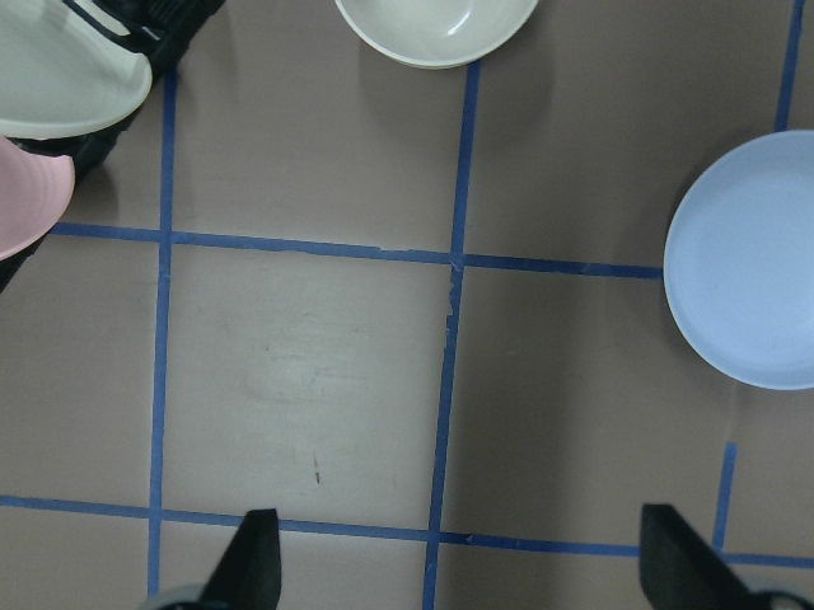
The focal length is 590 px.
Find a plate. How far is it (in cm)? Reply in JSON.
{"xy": [739, 253], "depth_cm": 47.2}
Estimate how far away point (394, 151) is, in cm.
47.1
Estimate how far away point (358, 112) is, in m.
0.469
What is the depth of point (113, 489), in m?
0.511
